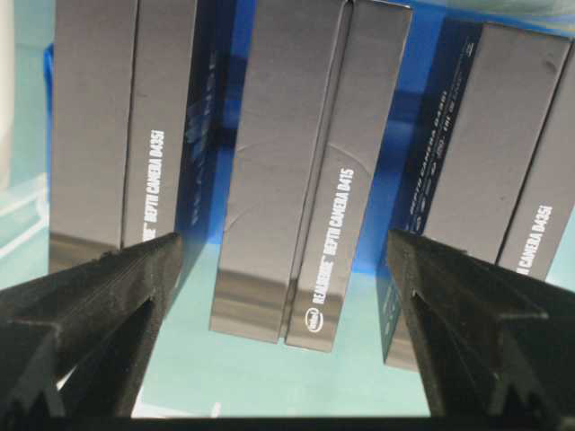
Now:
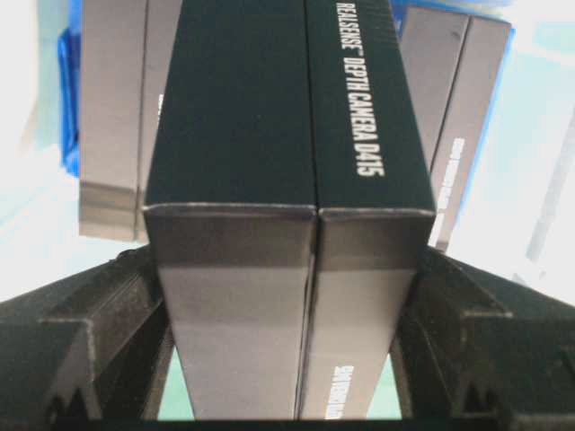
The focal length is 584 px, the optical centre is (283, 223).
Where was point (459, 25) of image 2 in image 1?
[556, 53]
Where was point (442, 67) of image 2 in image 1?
[528, 110]
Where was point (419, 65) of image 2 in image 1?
[496, 105]
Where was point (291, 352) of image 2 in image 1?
out of view
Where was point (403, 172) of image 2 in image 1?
out of view
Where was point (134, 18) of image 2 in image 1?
[118, 31]
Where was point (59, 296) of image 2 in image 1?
on the gripper
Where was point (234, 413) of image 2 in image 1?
out of view
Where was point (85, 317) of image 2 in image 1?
on the gripper
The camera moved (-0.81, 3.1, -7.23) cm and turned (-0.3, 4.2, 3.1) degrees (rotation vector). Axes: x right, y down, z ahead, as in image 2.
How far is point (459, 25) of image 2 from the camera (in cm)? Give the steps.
Same point in image 1: (556, 53)
Lens distortion: small
Corrected for the turn = (556, 53) rotated by (0.3, -4.2, -3.1) degrees = (497, 42)
Parallax in x = 497 - 459 = 38 px
Pixels from centre = 497 - 283 = 214 px
Depth = (focal length * move right - pixels from centre * move ahead) / parallax = (584 * (-0.81) - 214 * (-7.23)) / 38 = (-473.04 - (-1547.22)) / 38 = 1074.18 / 38 = 28.3 cm
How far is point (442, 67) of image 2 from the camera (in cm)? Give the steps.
Same point in image 1: (528, 110)
Lens distortion: small
Corrected for the turn = (528, 110) rotated by (0.3, -4.2, -3.1) degrees = (473, 98)
Parallax in x = 473 - 442 = 31 px
Pixels from centre = 473 - 283 = 190 px
Depth = (focal length * move right - pixels from centre * move ahead) / parallax = (584 * (-0.81) - 190 * (-7.23)) / 31 = (-473.04 - (-1373.7)) / 31 = 900.66 / 31 = 29.1 cm
